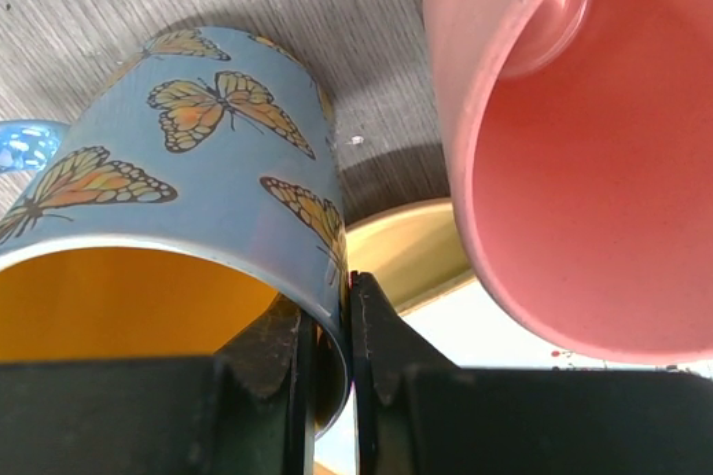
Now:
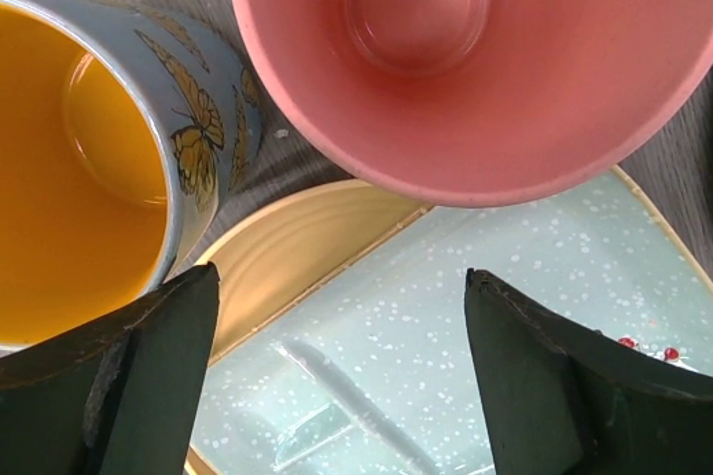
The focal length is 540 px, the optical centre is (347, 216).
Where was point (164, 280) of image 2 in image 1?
on the gripper
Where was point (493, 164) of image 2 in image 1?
[673, 304]
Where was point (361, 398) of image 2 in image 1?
hidden
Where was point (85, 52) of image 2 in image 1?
hidden
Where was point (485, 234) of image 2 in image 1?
hidden
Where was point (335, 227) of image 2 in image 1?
[415, 237]
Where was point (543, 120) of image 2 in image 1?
[711, 236]
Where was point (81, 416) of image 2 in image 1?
on the gripper
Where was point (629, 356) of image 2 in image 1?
on the gripper
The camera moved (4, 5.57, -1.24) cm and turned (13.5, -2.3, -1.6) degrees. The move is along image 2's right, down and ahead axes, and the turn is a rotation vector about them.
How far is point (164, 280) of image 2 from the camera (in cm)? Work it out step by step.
Match in image 1: it moves with the camera, so can't triangulate
Estimated depth ~ 12.5 cm
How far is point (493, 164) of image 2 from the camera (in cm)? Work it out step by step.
Match in image 1: (673, 304)
Lens distortion: small
Corrected for the turn = (673, 304) rotated by (-13.5, 2.3, 1.6) degrees = (724, 458)
Disparity in y = 458 - 164 = 294 px
Pixels from centre = 458 - 216 = 242 px
Depth = (focal length * move down - pixels from centre * move ahead) / disparity = (540 * 5.57 - 242 * (-1.24)) / 294 = (3007.8 - (-300.08)) / 294 = 3307.88 / 294 = 11.3 cm
